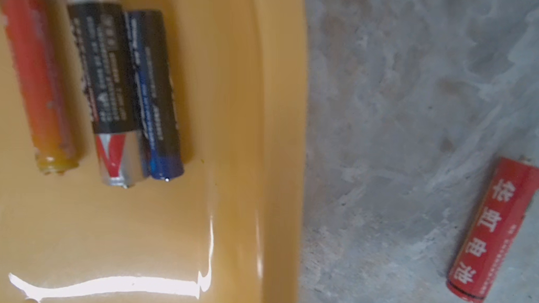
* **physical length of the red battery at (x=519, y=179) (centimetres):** 5
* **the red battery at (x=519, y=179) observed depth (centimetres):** 12
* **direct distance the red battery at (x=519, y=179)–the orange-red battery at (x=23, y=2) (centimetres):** 16
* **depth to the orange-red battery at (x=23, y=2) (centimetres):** 9
